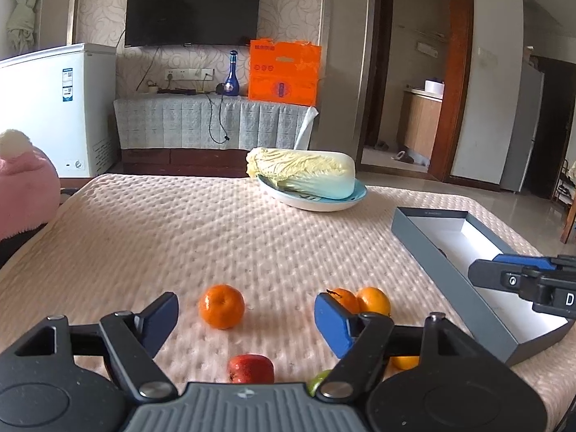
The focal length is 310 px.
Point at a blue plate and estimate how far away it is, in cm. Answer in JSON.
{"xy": [360, 193], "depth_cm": 53.4}
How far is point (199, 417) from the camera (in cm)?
4.9
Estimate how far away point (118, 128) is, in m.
1.728
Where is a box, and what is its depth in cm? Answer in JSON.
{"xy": [449, 273], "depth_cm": 30.6}
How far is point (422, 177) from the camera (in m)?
2.498
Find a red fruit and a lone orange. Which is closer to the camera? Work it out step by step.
Red fruit: at (251, 369), depth: about 19.9 cm
Lone orange: at (221, 306), depth: about 25.5 cm
Depths: 19.9 < 25.5
Closer: red fruit
